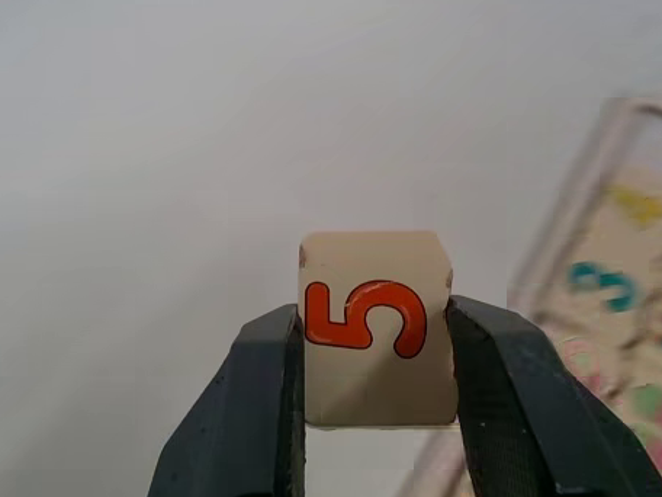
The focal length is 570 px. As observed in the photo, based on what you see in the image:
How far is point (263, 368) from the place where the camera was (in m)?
0.074

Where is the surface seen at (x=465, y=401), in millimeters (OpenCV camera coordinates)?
(21, 25, 91)

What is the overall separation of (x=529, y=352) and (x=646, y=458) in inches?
0.71

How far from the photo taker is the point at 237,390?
7.0 centimetres

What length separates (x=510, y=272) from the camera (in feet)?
0.639

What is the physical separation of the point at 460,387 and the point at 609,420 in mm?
31

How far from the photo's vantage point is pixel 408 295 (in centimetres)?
9.9

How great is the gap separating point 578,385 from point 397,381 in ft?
0.105

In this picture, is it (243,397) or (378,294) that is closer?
(243,397)

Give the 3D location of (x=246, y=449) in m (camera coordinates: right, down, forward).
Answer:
(-0.009, 0.022, 0.062)

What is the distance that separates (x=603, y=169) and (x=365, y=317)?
0.518ft

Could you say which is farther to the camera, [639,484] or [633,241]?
[633,241]

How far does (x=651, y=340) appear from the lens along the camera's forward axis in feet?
0.569

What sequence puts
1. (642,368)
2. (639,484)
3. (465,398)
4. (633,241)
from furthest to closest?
1. (633,241)
2. (642,368)
3. (465,398)
4. (639,484)

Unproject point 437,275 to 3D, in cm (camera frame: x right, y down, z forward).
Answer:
(1.9, 0.5, 10.0)

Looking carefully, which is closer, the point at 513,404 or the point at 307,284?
the point at 513,404

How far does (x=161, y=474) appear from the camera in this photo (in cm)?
6.3

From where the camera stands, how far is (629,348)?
17.2cm

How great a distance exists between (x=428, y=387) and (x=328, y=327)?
0.019 m

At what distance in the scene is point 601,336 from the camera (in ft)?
0.572

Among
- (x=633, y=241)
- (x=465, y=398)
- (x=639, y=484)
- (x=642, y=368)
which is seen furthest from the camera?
(x=633, y=241)

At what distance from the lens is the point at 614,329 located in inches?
6.91

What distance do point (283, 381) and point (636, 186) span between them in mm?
183
